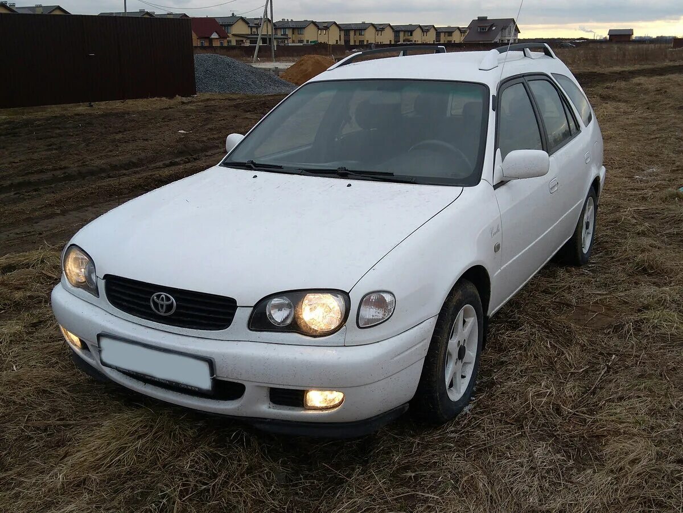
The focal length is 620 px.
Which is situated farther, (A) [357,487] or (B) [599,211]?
(B) [599,211]

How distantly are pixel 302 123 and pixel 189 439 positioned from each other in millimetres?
2043

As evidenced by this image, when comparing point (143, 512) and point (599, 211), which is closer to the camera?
point (143, 512)

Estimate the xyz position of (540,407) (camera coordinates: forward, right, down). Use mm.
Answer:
(3070, 984, 748)

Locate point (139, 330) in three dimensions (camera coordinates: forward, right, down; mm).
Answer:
(2498, -815, 297)

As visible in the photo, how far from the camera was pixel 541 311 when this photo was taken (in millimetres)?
4223

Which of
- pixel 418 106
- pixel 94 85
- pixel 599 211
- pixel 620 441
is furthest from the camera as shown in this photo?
pixel 94 85

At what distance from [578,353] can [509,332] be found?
0.43 m

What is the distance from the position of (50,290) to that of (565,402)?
11.9 ft

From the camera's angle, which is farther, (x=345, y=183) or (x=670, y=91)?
(x=670, y=91)

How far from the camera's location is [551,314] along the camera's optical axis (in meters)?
4.18

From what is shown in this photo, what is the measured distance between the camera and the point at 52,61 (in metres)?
17.1

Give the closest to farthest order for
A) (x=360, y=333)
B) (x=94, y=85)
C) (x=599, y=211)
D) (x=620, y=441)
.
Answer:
(x=360, y=333) < (x=620, y=441) < (x=599, y=211) < (x=94, y=85)

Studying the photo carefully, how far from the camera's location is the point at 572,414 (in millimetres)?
3020

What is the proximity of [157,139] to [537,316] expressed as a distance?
9478 mm

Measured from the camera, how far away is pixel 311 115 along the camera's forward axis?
3.96m

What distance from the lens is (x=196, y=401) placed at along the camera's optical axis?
2475 millimetres

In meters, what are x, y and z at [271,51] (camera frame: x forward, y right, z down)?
(53.19, -6.02, -17.54)

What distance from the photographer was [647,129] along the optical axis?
491 inches

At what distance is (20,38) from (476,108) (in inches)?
654

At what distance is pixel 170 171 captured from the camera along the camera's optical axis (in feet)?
30.1

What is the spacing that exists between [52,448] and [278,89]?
72.4 ft

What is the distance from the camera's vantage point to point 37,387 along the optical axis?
3.25 metres
